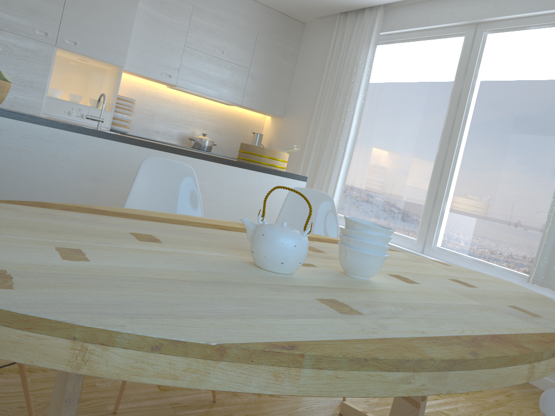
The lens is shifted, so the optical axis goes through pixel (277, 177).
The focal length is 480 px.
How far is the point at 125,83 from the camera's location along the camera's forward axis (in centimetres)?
506

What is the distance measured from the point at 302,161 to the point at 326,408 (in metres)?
3.31

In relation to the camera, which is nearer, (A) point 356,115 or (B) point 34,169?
(B) point 34,169

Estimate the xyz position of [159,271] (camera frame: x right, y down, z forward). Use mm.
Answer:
(-237, 188, 965)

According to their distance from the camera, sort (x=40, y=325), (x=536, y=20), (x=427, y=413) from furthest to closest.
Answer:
(x=536, y=20) > (x=427, y=413) > (x=40, y=325)

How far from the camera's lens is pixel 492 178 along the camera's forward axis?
358cm

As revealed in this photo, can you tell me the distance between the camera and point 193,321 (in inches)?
28.8

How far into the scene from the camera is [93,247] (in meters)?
1.03

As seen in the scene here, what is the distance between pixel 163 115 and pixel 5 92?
2.85 m

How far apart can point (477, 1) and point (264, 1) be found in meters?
2.31

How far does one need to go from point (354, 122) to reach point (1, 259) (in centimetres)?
410

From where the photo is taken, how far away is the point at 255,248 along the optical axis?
1.19 m

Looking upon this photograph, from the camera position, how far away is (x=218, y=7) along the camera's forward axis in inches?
200

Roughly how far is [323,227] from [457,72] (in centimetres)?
215

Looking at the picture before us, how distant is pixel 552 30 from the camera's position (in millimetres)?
3399

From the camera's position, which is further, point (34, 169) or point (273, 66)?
point (273, 66)

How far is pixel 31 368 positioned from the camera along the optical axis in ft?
6.13

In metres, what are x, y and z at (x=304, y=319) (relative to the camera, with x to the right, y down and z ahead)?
(0.05, 0.26, 0.87)

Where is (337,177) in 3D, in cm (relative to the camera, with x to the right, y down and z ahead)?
(58, 0, 468)

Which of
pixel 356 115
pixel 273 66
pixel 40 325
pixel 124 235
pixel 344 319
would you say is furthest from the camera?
pixel 273 66

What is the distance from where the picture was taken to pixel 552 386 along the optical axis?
2923mm

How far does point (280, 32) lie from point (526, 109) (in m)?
2.99

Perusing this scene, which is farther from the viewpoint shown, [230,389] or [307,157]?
[307,157]
